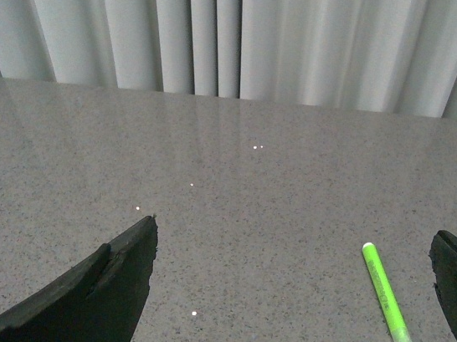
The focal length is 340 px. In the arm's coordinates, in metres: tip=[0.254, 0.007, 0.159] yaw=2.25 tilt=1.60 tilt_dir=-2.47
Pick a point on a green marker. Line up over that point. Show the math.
Green marker: pixel (386, 297)
Spot straight below the gripper: below the image
Error right in the image ≈ 0.117 m
Error up in the image ≈ 0.139 m
Image right, in the arm's axes = (cos(yaw), sin(yaw)) = (cos(2.25), sin(2.25)) = (-0.628, 0.778)
Image up, in the arm's axes = (-sin(yaw), cos(yaw)) = (-0.778, -0.628)
Move = error right * image right + error up * image up = 0.117 * (-0.628, 0.778) + 0.139 * (-0.778, -0.628) = (-0.182, 0.004) m
New position = tip + move = (0.254, 0.007) + (-0.182, 0.004) = (0.072, 0.011) m
Distance to move = sqrt((-0.182)^2 + 0.004^2) = 0.182 m
Lined up to begin with (within 0.02 m)? 0.182 >= 0.02, so no
